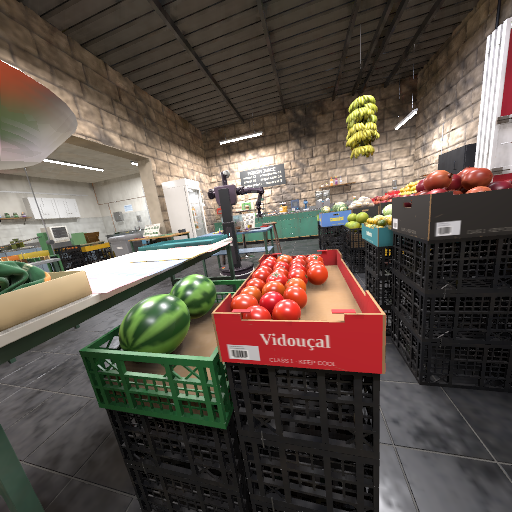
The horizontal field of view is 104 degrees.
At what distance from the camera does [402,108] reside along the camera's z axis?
529.4 centimetres

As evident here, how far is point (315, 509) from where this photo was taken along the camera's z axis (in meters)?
0.50

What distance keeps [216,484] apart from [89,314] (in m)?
0.65

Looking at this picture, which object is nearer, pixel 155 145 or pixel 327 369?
pixel 327 369

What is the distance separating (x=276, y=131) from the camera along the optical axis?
6138 millimetres

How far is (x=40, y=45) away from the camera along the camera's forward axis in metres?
2.62

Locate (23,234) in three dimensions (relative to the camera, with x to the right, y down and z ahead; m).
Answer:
(-6.469, -0.598, 5.521)

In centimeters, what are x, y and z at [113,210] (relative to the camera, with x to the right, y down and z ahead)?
(-535.5, -171.0, 745.7)

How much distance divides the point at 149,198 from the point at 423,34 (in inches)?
251.74

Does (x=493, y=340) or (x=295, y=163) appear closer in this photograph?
(x=493, y=340)

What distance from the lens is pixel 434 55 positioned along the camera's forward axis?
4.40 metres

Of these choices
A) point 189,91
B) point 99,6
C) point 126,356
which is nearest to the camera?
point 126,356

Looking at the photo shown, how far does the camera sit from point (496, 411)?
34.91 inches

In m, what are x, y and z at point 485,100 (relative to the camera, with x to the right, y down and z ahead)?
(3.150, -2.134, 2.724)

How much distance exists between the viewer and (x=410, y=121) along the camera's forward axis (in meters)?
5.31

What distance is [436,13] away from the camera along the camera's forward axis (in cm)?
338.3

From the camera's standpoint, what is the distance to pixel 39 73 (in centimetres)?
258.7

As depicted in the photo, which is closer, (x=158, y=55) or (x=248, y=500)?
(x=248, y=500)

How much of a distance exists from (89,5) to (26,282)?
419.2cm

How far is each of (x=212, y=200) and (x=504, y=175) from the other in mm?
6720

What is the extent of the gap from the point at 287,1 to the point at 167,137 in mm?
3473

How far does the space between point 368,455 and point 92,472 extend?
1.16m

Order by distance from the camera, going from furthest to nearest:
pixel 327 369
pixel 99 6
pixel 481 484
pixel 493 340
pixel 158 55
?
pixel 158 55 → pixel 99 6 → pixel 493 340 → pixel 481 484 → pixel 327 369
